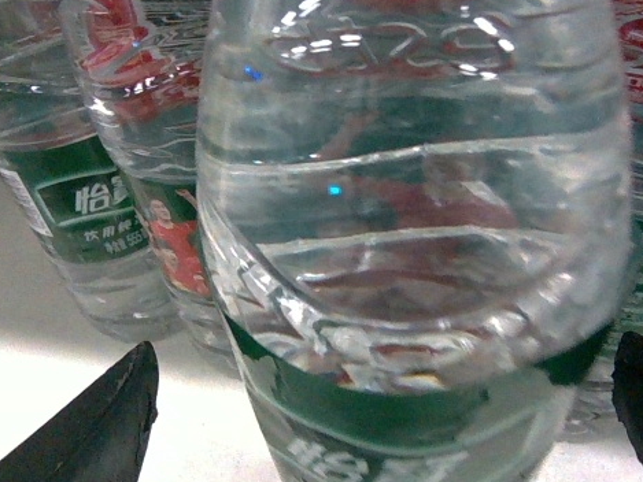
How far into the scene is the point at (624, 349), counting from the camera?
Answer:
9.5 centimeters or so.
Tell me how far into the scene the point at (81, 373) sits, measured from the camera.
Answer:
I'd estimate 25.3 centimeters.
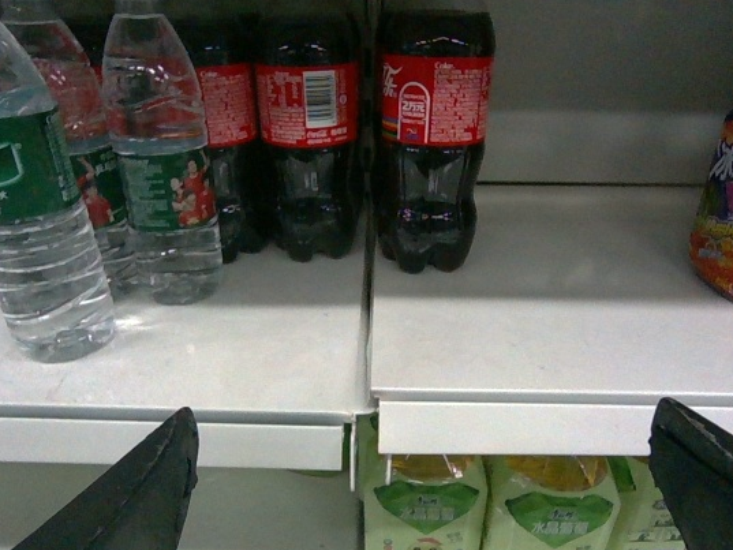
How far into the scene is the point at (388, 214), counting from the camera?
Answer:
43.6 centimeters or so.
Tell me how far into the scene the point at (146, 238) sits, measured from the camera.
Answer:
I'd estimate 38.1 centimeters.
